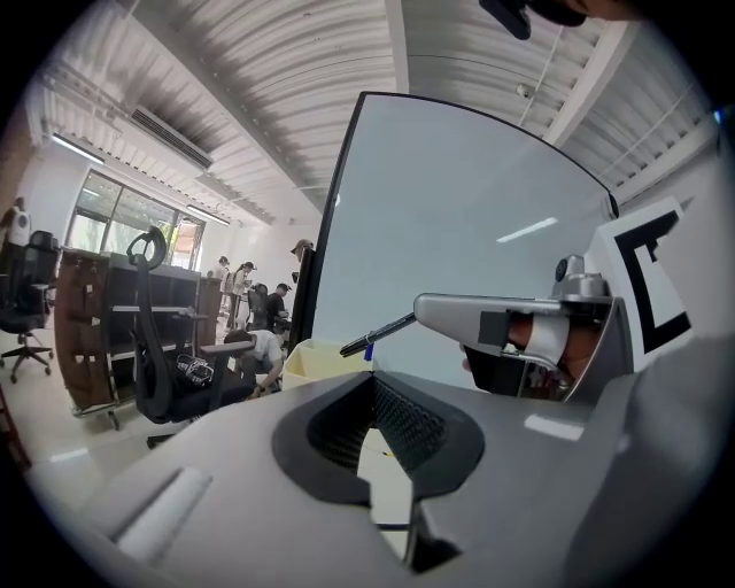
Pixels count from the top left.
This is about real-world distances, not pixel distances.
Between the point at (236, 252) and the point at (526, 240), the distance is 446 cm.
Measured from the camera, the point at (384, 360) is 30 cm away.
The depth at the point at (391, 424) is 8 cm.
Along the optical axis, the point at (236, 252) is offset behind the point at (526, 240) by 294 cm.
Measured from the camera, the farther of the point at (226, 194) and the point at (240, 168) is the point at (226, 194).
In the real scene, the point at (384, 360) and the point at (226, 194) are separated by 421 cm, point to point.
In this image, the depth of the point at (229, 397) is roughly 61 cm.
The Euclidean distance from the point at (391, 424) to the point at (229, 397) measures 95 cm.
